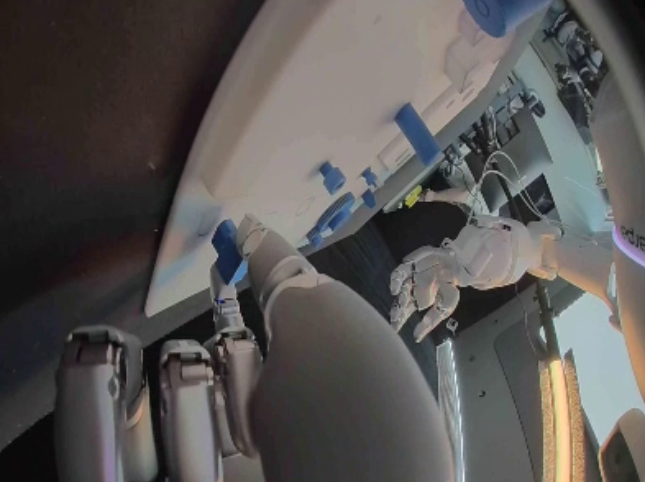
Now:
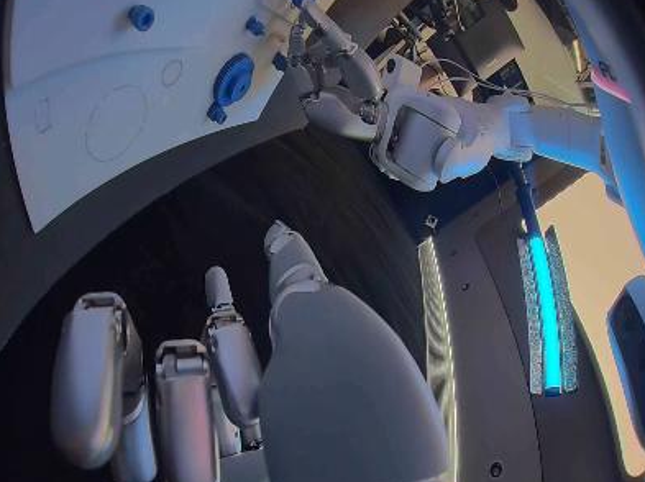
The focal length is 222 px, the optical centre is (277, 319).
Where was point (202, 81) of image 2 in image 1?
[317, 212]
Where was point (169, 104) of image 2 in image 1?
[289, 228]
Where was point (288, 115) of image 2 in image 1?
[348, 226]
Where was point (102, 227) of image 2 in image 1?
[189, 314]
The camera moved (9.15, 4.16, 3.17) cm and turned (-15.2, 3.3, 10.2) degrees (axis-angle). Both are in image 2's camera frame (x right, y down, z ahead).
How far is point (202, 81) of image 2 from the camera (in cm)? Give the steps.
Match in image 1: (317, 212)
Lens distortion: too large to triangulate
Depth by eye ≈ 18.1 cm
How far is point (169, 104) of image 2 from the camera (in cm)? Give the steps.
Match in image 1: (289, 228)
Lens distortion: too large to triangulate
Depth by eye ≈ 17.1 cm
